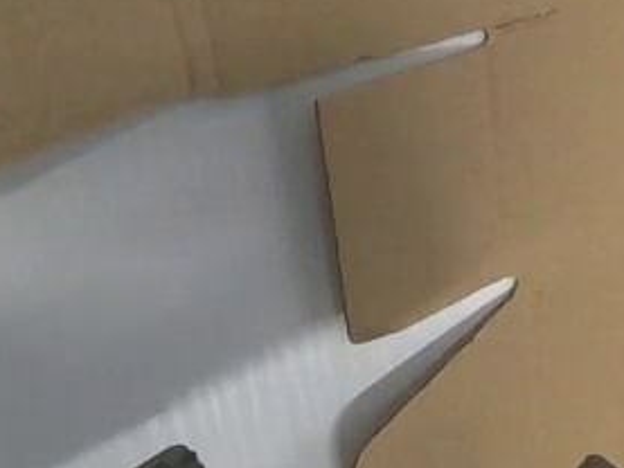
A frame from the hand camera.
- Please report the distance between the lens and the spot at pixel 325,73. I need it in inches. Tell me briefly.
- It's roughly 6.3 inches from the lens.
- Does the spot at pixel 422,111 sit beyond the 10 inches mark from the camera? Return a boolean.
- False
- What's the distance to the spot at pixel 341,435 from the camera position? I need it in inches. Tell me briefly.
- It's about 7.2 inches away.
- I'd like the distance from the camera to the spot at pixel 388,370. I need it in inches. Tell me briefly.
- I'd estimate 7.2 inches.
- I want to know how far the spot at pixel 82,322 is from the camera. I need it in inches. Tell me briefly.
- Maybe 6.1 inches.
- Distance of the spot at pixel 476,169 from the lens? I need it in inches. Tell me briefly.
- Roughly 7.1 inches from the viewpoint.
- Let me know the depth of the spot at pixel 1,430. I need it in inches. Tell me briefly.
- About 6.0 inches from the camera.
